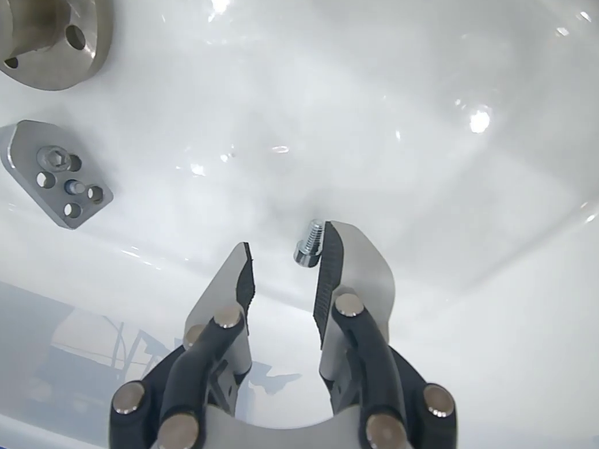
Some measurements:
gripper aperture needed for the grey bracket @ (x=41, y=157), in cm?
About 2.8 centimeters.
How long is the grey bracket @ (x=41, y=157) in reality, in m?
About 0.047 meters.
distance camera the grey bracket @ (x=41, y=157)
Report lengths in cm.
About 10.8 centimeters.
